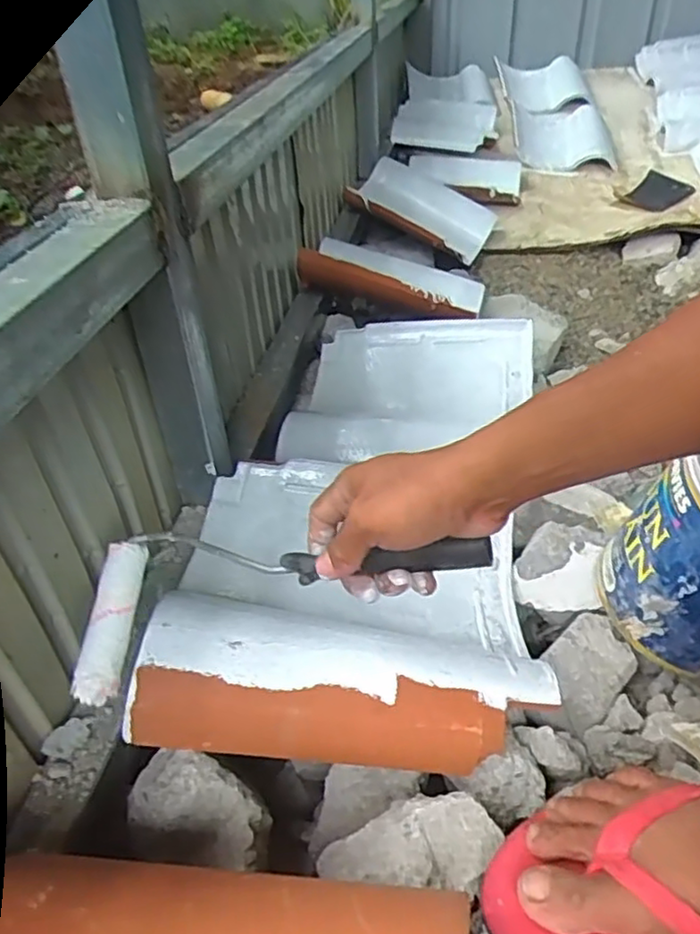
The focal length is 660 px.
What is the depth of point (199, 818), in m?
0.451
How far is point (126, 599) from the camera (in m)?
0.422
